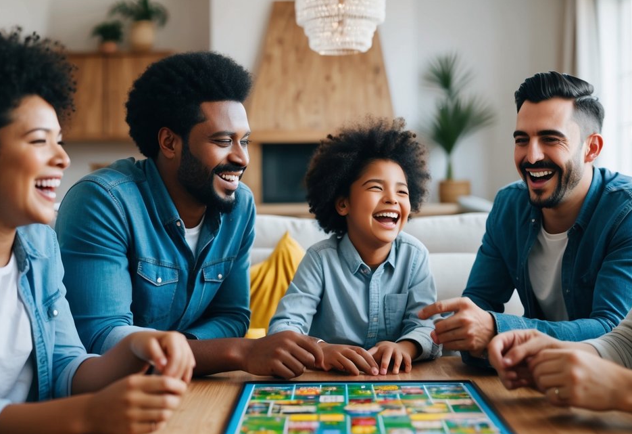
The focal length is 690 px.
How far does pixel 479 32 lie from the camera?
22.8 ft

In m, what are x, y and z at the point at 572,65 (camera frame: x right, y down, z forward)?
(2.37, -1.40, 6.25)

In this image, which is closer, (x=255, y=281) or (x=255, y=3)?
(x=255, y=281)

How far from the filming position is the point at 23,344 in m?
1.28

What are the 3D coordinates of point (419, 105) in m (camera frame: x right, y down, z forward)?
(1.05, -1.14, 6.96)

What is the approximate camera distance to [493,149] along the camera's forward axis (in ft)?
23.0

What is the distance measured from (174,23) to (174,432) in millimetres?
6547

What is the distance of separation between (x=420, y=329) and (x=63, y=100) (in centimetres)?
91

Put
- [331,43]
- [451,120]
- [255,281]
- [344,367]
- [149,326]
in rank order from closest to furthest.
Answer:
[344,367] < [149,326] < [255,281] < [331,43] < [451,120]

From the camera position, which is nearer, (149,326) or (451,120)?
(149,326)

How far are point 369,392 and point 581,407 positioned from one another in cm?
36

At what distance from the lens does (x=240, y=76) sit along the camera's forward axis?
6.50 feet

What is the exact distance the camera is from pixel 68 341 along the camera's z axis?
139 cm

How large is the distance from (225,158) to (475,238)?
148 cm

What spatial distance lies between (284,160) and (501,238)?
16.2ft

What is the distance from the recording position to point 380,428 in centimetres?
103

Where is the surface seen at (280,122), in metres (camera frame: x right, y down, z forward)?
(-0.33, -0.90, 6.64)

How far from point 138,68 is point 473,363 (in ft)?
19.4

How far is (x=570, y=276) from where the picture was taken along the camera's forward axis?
6.04 ft

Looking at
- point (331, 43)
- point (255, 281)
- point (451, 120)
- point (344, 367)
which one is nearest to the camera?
point (344, 367)

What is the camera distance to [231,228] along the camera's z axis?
194 cm

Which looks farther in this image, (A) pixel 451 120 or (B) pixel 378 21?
(A) pixel 451 120

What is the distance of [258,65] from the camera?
22.1ft
